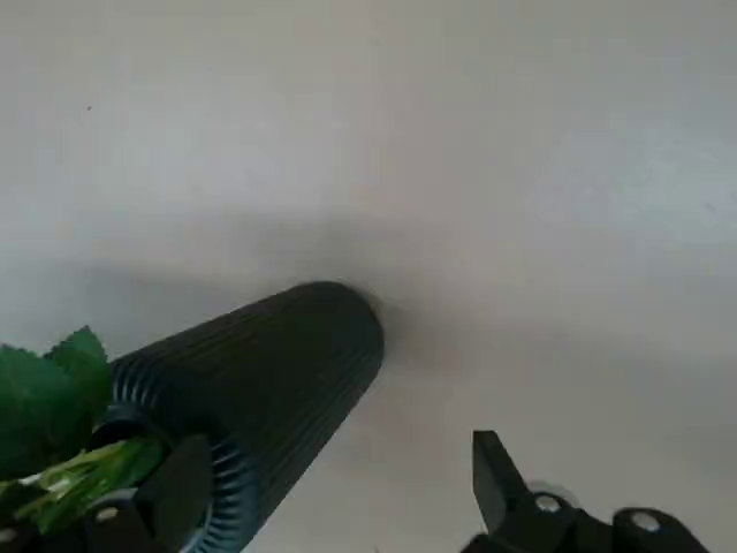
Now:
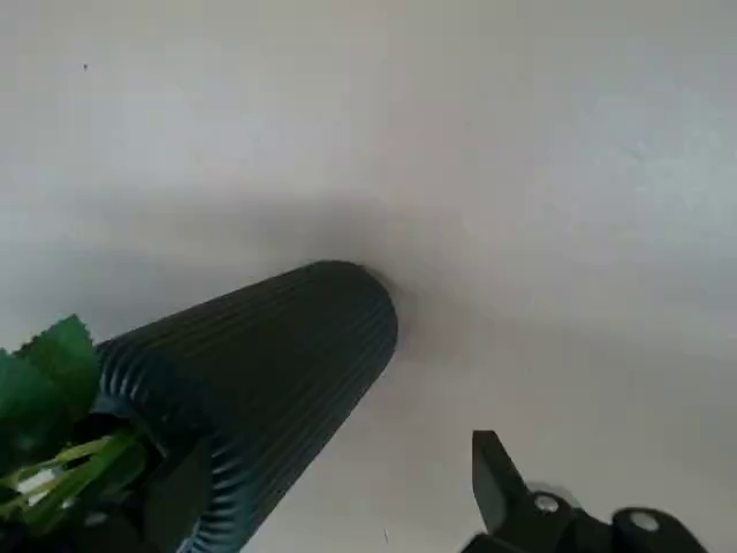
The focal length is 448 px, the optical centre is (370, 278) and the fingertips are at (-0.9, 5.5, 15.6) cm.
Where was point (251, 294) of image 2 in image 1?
[252, 312]
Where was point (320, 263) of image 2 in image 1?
[312, 284]
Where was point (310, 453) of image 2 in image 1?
[309, 456]
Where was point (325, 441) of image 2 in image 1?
[323, 443]
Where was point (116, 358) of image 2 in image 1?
[128, 370]
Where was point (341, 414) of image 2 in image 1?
[338, 418]
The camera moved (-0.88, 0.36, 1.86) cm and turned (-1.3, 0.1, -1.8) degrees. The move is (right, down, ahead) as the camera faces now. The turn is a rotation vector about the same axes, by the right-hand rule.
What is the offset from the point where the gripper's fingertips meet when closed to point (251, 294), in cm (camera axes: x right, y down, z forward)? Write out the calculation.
In image 1: (252, 312)
Lens distortion: small
Corrected for the turn = (252, 312) rotated by (1.3, -0.1, 1.8) degrees = (250, 298)
Parallax in y = 298 - 294 = 4 px, too small to triangulate
Depth ≈ 22.5 cm
Right of the camera = (x - centre x) × depth / focal length = (251 - 370) × 22.5 / 448 = -6.0 cm
Down from the camera = (y - centre y) × depth / focal length = (294 - 278) × 22.5 / 448 = 0.8 cm
Offset = (right, down, depth) - fingertips = (-6.0, 0.8, 22.5) - (-0.9, 5.5, 15.6) = (-5.1, -4.7, 6.9) cm
Between the fingers? no
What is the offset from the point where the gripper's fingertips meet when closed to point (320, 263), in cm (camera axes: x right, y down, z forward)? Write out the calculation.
In image 1: (312, 284)
Lens distortion: small
Corrected for the turn = (312, 284) rotated by (1.3, -0.1, 1.8) degrees = (311, 272)
Parallax in x = 311 - 320 = -9 px, too small to triangulate
Depth ≈ 31.6 cm
Right of the camera = (x - centre x) × depth / focal length = (320 - 370) × 31.6 / 448 = -3.5 cm
Down from the camera = (y - centre y) × depth / focal length = (263 - 278) × 31.6 / 448 = -1.1 cm
Offset = (right, down, depth) - fingertips = (-3.5, -1.1, 31.6) - (-0.9, 5.5, 15.6) = (-2.6, -6.6, 16.0) cm
Between the fingers? no
